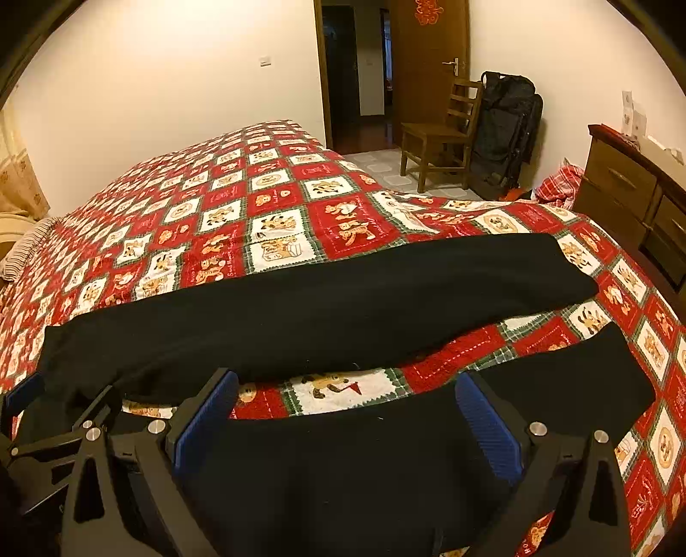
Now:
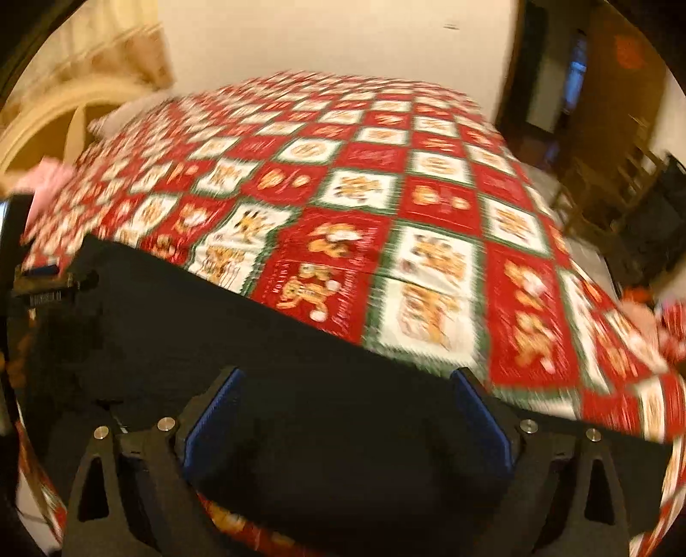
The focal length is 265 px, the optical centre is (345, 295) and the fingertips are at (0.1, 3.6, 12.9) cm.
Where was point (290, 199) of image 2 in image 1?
[182, 239]
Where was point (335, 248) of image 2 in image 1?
[217, 246]
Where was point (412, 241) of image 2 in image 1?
[260, 224]
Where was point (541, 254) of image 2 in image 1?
[351, 192]
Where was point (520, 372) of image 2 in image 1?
[349, 247]
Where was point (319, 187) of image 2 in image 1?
[196, 226]
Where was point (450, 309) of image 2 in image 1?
[292, 241]
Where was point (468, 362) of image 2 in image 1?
[310, 256]
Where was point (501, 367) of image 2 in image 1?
[335, 250]
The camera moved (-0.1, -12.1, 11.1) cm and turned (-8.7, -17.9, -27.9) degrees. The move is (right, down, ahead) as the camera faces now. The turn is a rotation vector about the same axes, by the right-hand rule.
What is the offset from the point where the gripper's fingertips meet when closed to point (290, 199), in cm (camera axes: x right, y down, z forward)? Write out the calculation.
Same point in image 1: (182, 239)
Lens distortion: too large to triangulate
Depth by eye ~ 26.7 cm
Right of the camera ~ -5.9 cm
Down from the camera ~ -10.3 cm
From the fingertips = (right, down, depth) - fingertips = (-5.9, -10.3, 26.7) - (0.1, 3.6, 12.9) = (-6.0, -13.9, 13.8) cm
If I closed now, would that point be between the fingertips? no
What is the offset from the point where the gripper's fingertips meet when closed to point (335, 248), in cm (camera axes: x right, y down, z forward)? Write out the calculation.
Same point in image 1: (217, 246)
Lens distortion: too large to triangulate
Depth by eye ~ 22.1 cm
Right of the camera = (x - centre x) * depth / focal length = (335 - 345) * 22.1 / 265 = -0.8 cm
Down from the camera = (y - centre y) * depth / focal length = (248 - 295) * 22.1 / 265 = -3.9 cm
From the fingertips = (right, down, depth) - fingertips = (-0.8, -3.9, 22.1) - (0.1, 3.6, 12.9) = (-0.9, -7.5, 9.2) cm
If I closed now, would that point be between the fingertips? no
